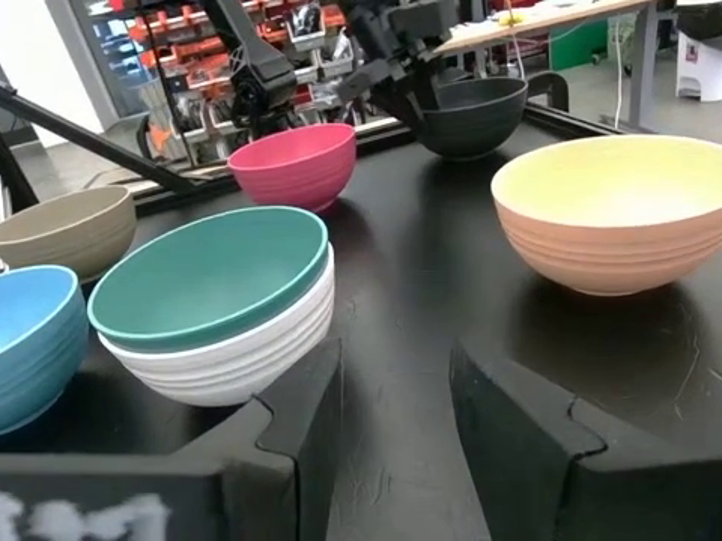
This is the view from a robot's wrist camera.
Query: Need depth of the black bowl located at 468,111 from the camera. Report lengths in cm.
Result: Approximately 53.9 centimeters.
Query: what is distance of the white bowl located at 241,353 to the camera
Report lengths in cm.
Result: That's 25.2 centimeters.
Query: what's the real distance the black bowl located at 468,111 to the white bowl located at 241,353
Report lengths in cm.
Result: Around 40.5 centimeters.
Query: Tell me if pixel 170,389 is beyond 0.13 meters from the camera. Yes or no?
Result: Yes.
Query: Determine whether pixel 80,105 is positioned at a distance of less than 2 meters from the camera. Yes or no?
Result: No.
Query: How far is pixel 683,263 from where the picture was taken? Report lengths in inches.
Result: It's about 11.1 inches away.
